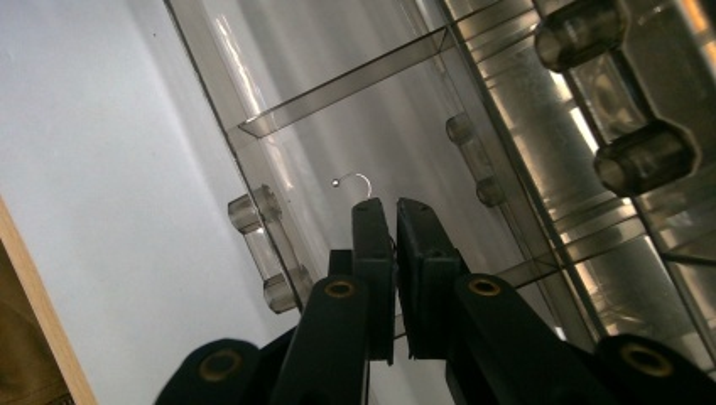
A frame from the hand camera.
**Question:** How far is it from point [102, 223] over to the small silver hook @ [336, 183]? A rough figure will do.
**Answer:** That's roughly 4 in.

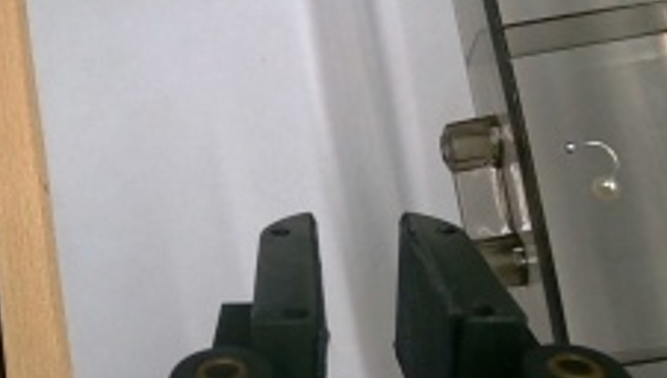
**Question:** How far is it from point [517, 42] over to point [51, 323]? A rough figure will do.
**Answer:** That's roughly 6 in.

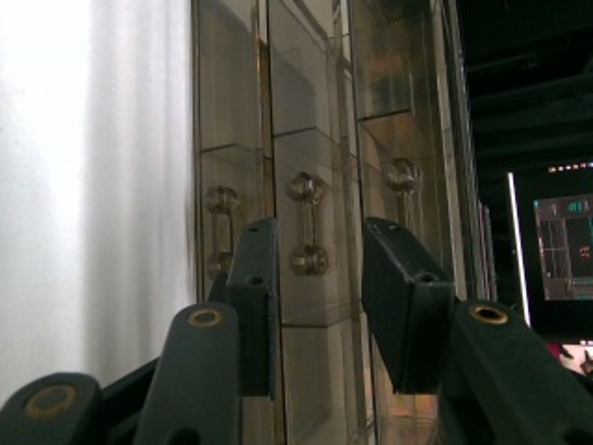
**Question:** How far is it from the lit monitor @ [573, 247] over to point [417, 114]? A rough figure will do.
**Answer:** That's roughly 62 in.

